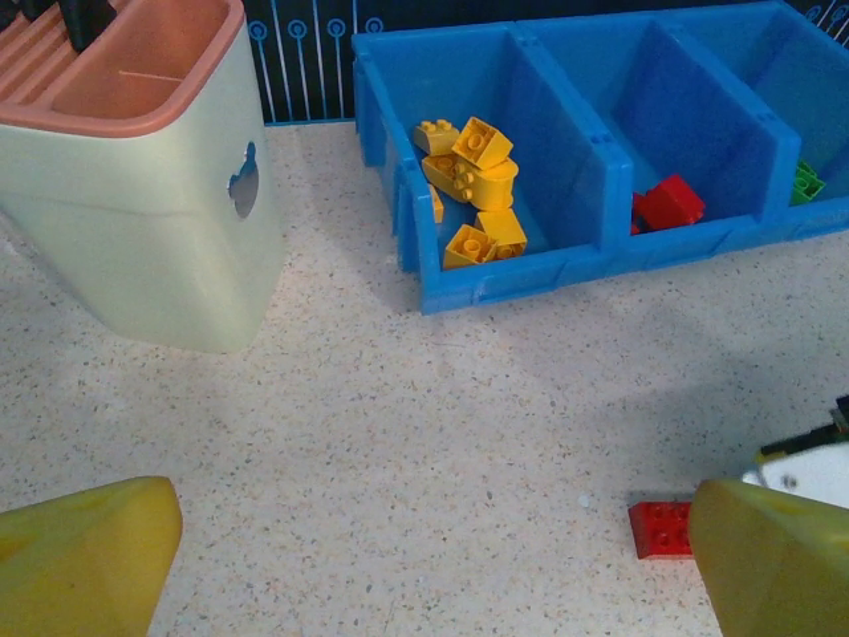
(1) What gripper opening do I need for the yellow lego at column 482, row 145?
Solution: 4.4 cm
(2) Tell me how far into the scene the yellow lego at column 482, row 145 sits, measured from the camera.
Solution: 41.4 cm
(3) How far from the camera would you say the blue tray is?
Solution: 43.6 cm
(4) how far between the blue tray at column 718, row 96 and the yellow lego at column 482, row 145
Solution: 21.2 cm
